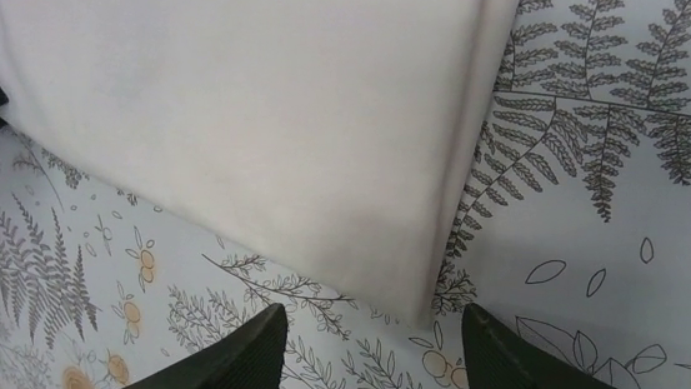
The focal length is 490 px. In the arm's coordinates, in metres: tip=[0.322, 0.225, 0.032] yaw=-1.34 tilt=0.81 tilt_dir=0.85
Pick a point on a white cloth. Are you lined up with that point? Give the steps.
White cloth: at (290, 95)
Spot straight below the gripper: (395, 301)
Gap right in the image: about -0.036 m
Gap up in the image: about 0.066 m
Image right, in the arm's axes = (cos(yaw), sin(yaw)) = (cos(-1.34), sin(-1.34)) = (0.229, -0.973)
Image up, in the arm's axes = (-sin(yaw), cos(yaw)) = (0.973, 0.229)
Move = gap right * image right + gap up * image up = -0.036 * (0.229, -0.973) + 0.066 * (0.973, 0.229) = (0.056, 0.050) m
Goal = tip + move = (0.322, 0.225) + (0.056, 0.050) = (0.378, 0.275) m
Distance to move = sqrt(0.056^2 + 0.050^2) = 0.075 m
Lined up (within 0.02 m)? 0.075 >= 0.02, so no
